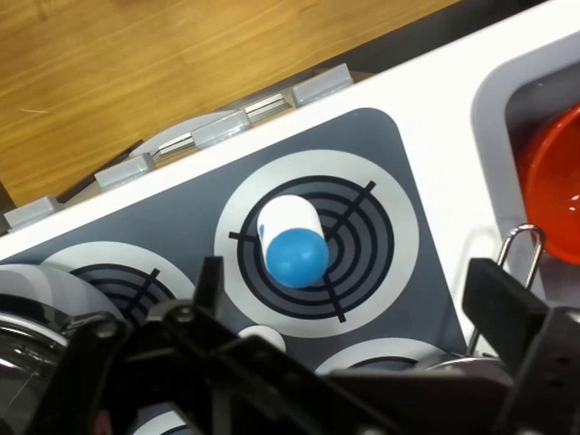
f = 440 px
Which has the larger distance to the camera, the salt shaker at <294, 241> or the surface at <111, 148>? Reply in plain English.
That would be the surface at <111, 148>.
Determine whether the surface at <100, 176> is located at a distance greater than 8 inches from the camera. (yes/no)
yes
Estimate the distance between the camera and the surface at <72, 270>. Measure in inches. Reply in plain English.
About 10 inches from the camera.
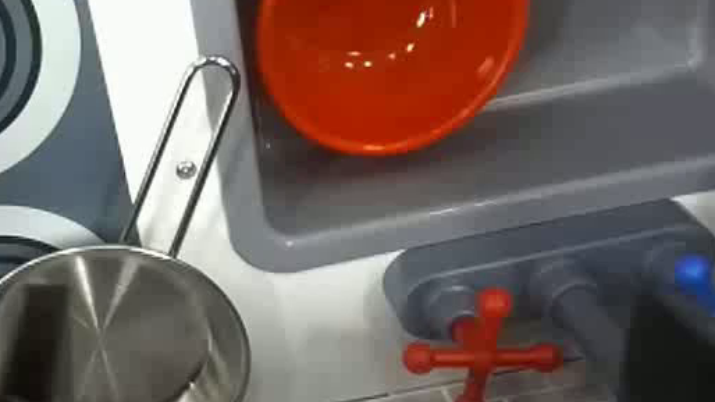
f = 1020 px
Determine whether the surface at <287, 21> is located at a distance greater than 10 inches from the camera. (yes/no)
yes
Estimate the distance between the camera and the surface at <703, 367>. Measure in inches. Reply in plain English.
About 6 inches from the camera.
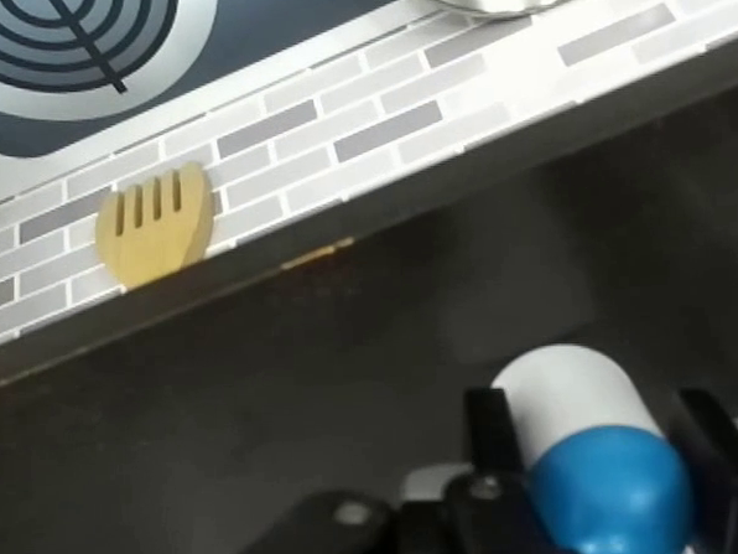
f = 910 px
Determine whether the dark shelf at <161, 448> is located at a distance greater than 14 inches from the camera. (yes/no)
no
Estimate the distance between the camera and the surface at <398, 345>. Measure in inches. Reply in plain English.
About 7 inches from the camera.
